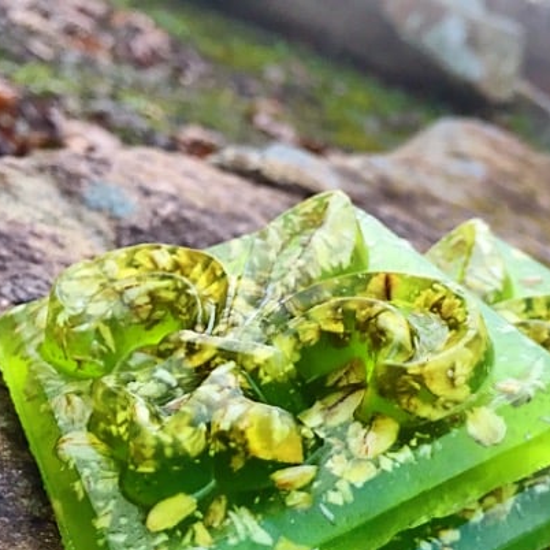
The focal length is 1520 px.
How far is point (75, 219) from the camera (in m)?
0.254
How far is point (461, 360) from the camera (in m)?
0.177
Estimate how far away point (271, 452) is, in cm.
16.9
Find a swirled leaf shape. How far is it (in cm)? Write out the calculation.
Location: (253, 356)
Endpoints: (56, 368), (483, 323)
Size in the image = sqrt((483 - 56)^2 + (368 - 323)^2) = 429 px
Physical size: about 5.1 cm
Depth = focal length * physical size / size in the image = 1520 * 5.1 / 429 = 18.1 cm
